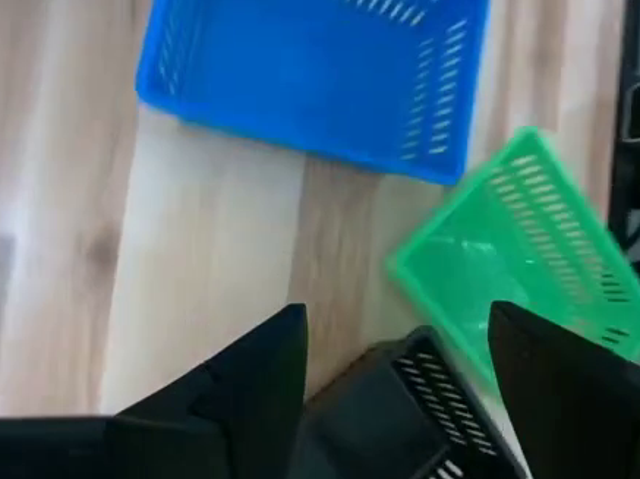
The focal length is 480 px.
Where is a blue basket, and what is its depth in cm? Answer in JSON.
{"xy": [318, 62], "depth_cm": 27.0}
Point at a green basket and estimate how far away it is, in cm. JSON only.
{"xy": [514, 245], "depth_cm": 31.6}
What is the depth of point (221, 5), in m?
0.252
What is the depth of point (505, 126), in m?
0.316
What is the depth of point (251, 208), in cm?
25.6
